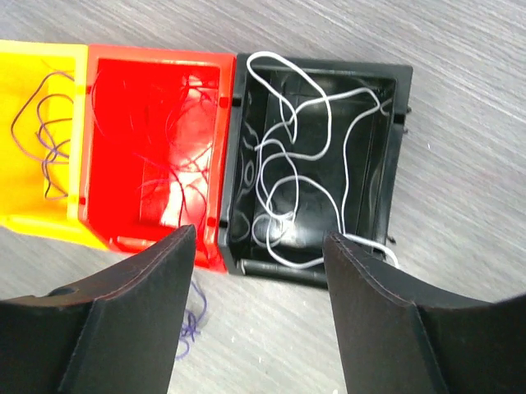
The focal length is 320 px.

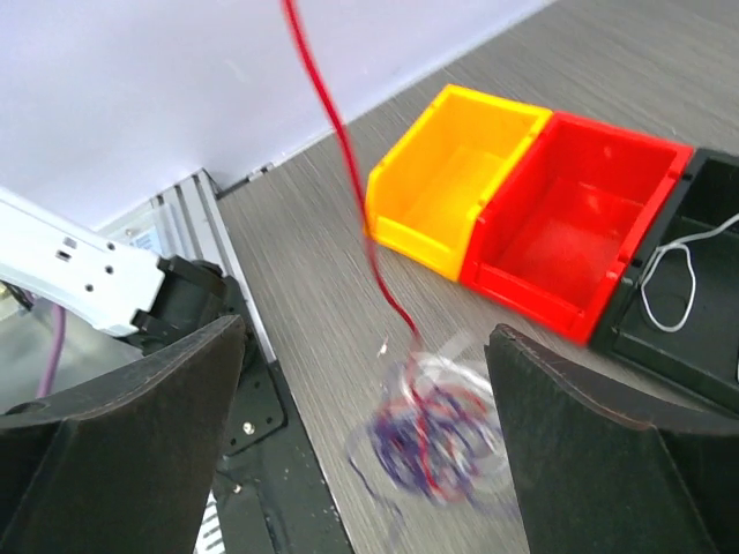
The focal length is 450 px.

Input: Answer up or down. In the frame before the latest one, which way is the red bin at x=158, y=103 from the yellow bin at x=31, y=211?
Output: Up.
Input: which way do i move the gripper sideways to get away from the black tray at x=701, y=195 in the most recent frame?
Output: Left.
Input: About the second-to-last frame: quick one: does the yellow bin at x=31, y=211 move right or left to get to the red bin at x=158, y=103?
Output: Right.
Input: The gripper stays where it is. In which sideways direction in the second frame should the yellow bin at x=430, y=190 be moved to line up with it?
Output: Left.
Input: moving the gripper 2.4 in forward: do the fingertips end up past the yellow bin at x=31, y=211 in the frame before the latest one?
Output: No.
